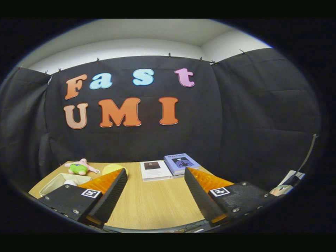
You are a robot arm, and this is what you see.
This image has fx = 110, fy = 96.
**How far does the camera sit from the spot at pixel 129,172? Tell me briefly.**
The spot at pixel 129,172 sits 66.7 centimeters from the camera.

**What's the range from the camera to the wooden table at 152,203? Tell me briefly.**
The depth of the wooden table at 152,203 is 39.4 centimeters.

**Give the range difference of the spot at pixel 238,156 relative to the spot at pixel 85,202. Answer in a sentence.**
The depth of the spot at pixel 238,156 minus the depth of the spot at pixel 85,202 comes out to 88.5 centimeters.

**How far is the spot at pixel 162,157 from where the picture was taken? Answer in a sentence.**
From the lens, the spot at pixel 162,157 is about 100.5 centimeters away.

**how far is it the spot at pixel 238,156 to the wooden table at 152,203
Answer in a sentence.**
Measured point to point, the spot at pixel 238,156 and the wooden table at 152,203 are 93.8 centimeters apart.

